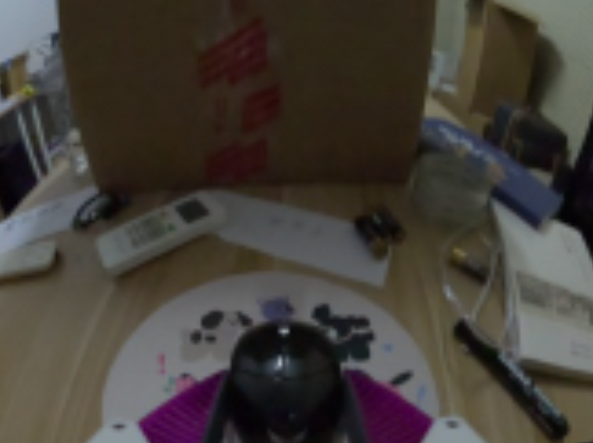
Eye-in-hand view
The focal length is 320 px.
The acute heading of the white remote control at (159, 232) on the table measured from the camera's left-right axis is 40 deg.
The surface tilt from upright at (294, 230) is 89 deg.
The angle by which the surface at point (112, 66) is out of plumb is 1 deg.
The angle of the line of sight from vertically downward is 52 deg.
